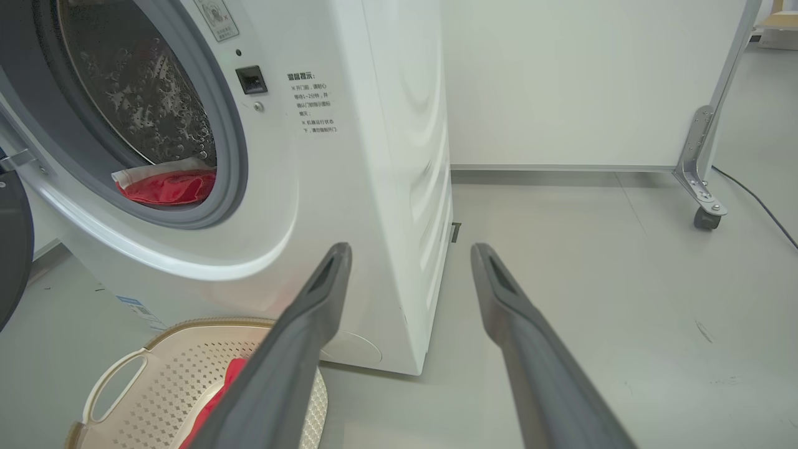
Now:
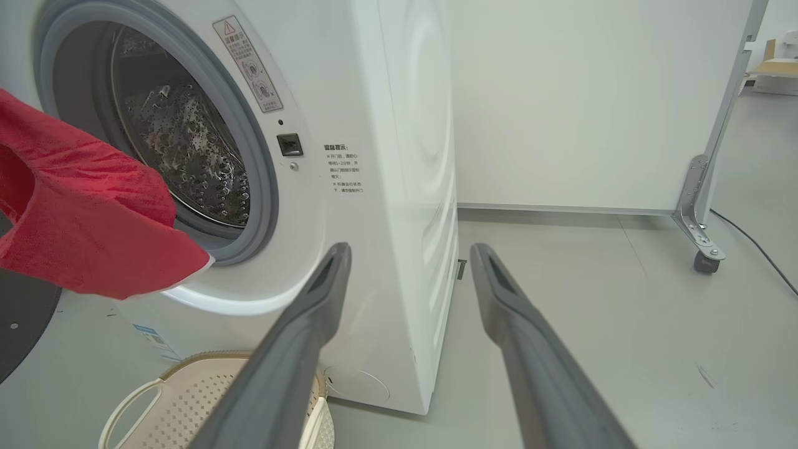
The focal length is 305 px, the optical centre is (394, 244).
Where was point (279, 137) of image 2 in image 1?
[239, 71]
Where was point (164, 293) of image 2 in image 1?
[141, 260]
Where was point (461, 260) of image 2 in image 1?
[455, 224]
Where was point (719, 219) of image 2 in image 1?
[720, 175]
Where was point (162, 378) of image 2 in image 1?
[146, 347]
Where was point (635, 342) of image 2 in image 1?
[632, 299]
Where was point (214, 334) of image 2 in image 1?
[197, 302]
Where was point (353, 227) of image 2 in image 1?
[330, 177]
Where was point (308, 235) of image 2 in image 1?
[282, 188]
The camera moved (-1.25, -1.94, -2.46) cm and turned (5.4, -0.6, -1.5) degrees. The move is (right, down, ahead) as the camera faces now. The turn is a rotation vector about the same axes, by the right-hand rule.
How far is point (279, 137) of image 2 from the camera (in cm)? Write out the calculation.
In image 1: (239, 71)
Lens distortion: small
With the camera's turn undone = (239, 71) rotated by (-5.4, 0.6, 1.5) degrees = (254, 104)
Shift in y = 104 - 137 = -33 px
Pixels from centre = 104 - 244 = -140 px
Depth = (focal length · move down - pixels from centre · move ahead) / shift = (305 · (-1.94) - (-140) · (-2.46)) / (-33) = (-591.7 - 344.4) / (-33) = -936.1 / (-33) = 28.4 cm
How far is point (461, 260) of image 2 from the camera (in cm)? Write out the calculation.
In image 1: (455, 224)
Lens distortion: small
With the camera's turn undone = (455, 224) rotated by (-5.4, 0.6, 1.5) degrees = (458, 254)
Shift in y = 254 - 260 = -6 px, too small to triangulate
Depth by eye ≈ 82.6 cm
